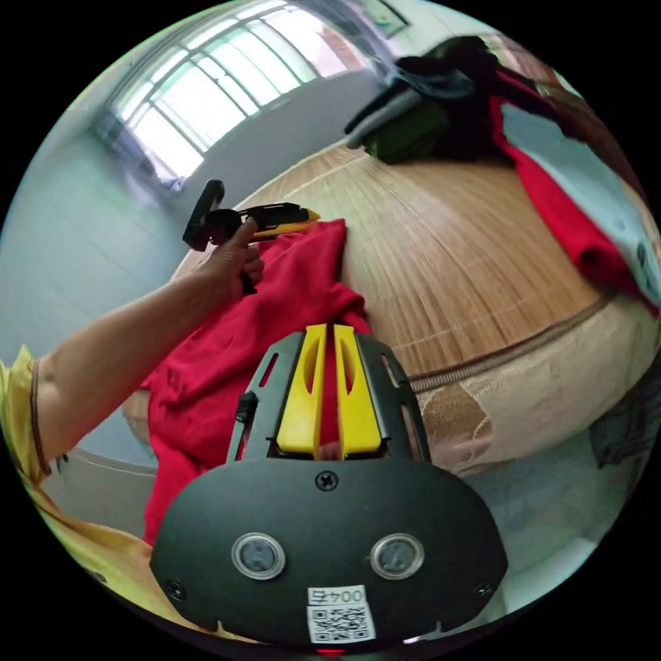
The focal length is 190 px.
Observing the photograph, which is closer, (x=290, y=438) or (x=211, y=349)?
(x=290, y=438)

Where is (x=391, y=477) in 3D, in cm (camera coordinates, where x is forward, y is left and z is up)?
(4.4, -1.7, -4.0)

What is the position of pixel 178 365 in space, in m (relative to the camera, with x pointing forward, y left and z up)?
(0.328, 0.326, -0.061)

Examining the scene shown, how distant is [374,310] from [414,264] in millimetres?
77

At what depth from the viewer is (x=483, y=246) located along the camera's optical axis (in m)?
0.168

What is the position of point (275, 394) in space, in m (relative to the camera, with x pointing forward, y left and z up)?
(0.076, 0.024, -0.024)

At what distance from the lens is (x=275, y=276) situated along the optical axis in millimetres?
310

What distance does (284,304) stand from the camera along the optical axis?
0.810 feet

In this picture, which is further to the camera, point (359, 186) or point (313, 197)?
point (313, 197)

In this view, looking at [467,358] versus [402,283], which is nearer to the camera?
[467,358]

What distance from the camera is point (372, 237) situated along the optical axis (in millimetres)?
270

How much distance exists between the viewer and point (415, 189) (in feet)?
0.917

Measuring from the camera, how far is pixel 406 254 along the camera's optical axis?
0.222m

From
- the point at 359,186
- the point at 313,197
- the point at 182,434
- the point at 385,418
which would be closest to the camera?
the point at 385,418

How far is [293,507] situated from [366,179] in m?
0.575

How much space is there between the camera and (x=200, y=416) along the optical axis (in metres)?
0.248

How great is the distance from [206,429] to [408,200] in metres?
0.494

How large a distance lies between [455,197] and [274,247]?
36.5cm

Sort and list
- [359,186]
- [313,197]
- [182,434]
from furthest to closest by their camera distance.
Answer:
1. [313,197]
2. [359,186]
3. [182,434]

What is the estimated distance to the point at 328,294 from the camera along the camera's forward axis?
0.676ft

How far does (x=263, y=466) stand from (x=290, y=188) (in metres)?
0.914

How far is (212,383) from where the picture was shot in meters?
0.255

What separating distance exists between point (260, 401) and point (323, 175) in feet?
2.526
